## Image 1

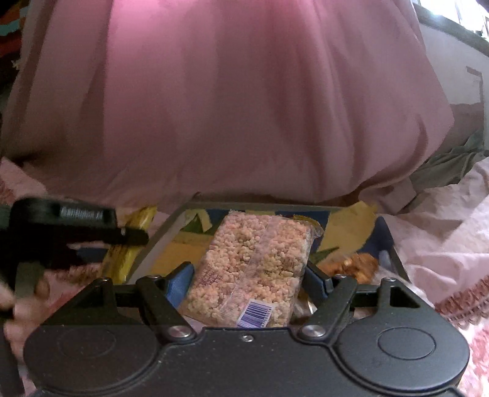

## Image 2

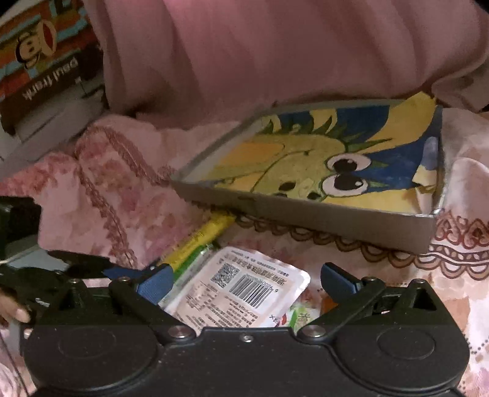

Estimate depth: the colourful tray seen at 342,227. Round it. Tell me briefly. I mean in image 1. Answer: The colourful tray seen at 342,227 is at a depth of 37 cm.
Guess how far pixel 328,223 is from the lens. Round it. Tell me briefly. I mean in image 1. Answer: Measured from the camera, pixel 328,223 is 39 cm away.
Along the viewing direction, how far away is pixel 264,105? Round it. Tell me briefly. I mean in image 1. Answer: Looking through the camera, pixel 264,105 is about 46 cm away.
